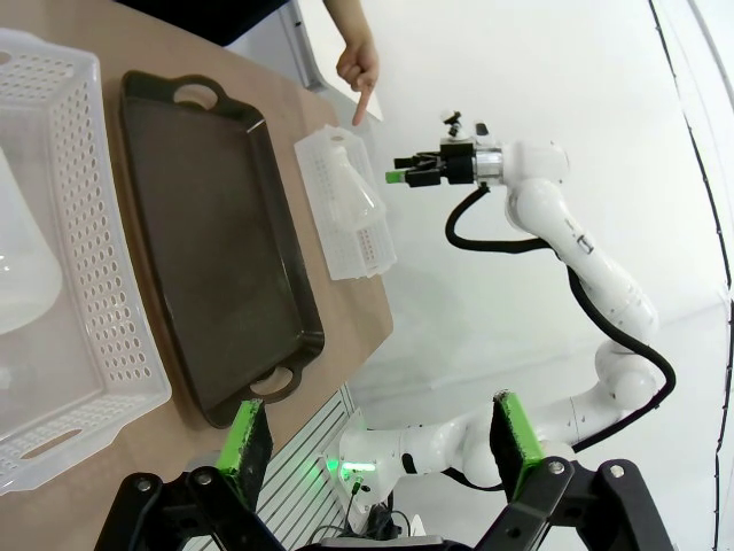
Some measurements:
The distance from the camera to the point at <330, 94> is 1.081 m.
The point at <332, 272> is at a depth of 0.771 m.
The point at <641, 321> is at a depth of 0.615 m.
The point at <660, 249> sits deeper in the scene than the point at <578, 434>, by 0.854 m.
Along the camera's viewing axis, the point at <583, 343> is 1.783 m out.
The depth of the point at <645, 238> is 1.588 m.
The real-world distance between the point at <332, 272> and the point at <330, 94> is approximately 0.593 m.
